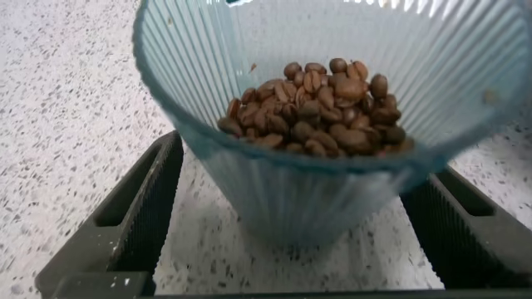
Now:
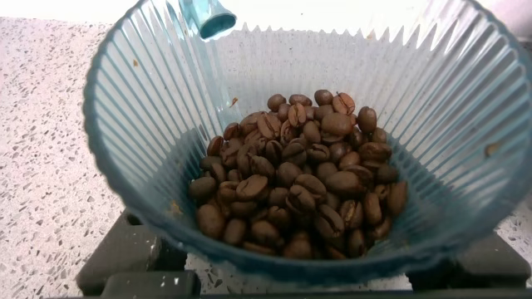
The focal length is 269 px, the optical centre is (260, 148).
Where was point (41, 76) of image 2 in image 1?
[60, 39]
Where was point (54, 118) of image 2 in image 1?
[77, 78]
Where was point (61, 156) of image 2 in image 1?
[87, 112]
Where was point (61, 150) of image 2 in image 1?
[87, 107]
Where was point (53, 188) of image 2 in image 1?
[83, 140]
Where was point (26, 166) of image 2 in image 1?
[55, 120]
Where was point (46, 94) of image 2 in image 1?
[66, 56]
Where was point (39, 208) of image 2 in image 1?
[72, 156]
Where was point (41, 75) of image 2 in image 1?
[61, 38]
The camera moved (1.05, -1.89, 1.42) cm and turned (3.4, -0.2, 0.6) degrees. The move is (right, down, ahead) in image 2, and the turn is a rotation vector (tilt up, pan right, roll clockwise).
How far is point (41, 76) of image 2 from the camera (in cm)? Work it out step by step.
Same point in image 1: (60, 39)
Lens distortion: small
Corrected for the turn = (60, 39) rotated by (-3.4, 0.2, -0.6) degrees = (65, 59)
Shift in x = 65 - 41 = 24 px
Pixels from centre = 65 - 260 = -195 px
Depth = (focal length × move right - pixels from centre × move ahead) / shift = (269 × 1.05 - (-195) × 1.42) / 24 = (282.45 - (-276.9)) / 24 = 559.35 / 24 = 23.3 cm
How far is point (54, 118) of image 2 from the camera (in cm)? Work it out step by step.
Same point in image 1: (77, 78)
Lens distortion: small
Corrected for the turn = (77, 78) rotated by (-3.4, 0.2, -0.6) degrees = (80, 97)
Shift in x = 80 - 54 = 26 px
Pixels from centre = 80 - 260 = -180 px
Depth = (focal length × move right - pixels from centre × move ahead) / shift = (269 × 1.05 - (-180) × 1.42) / 26 = (282.45 - (-255.6)) / 26 = 538.05 / 26 = 20.7 cm
